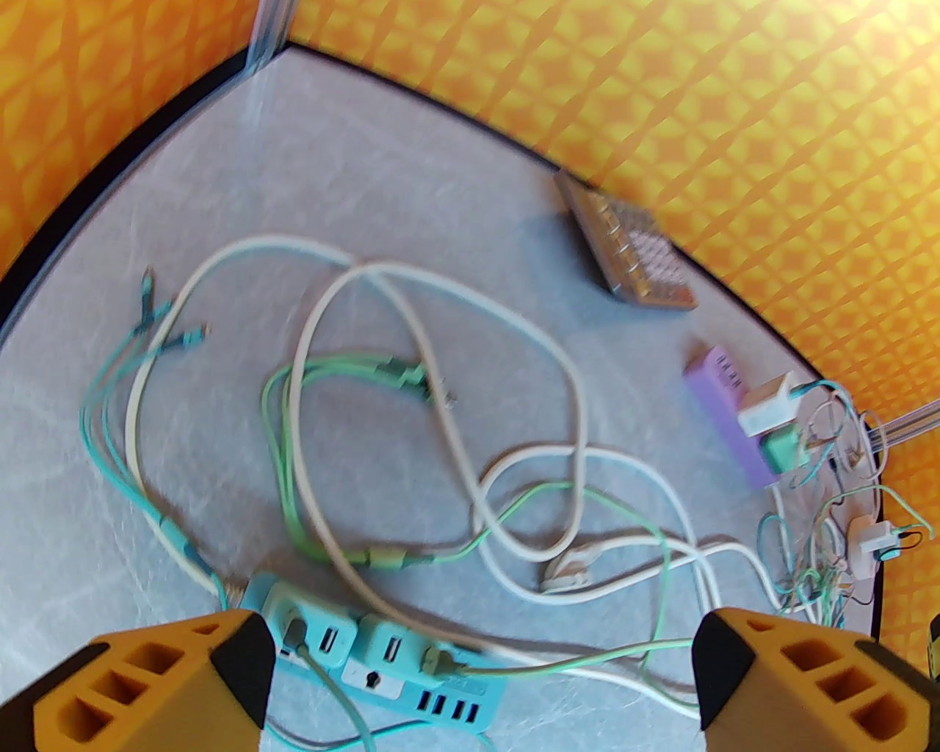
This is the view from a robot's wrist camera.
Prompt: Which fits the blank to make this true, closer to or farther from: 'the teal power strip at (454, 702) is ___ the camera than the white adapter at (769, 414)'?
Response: closer to

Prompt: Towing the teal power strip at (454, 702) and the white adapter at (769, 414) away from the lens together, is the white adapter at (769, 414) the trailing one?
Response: no

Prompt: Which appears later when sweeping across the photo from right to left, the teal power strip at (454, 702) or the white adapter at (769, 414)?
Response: the teal power strip

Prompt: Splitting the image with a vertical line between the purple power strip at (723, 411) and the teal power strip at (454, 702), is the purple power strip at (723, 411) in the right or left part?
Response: right

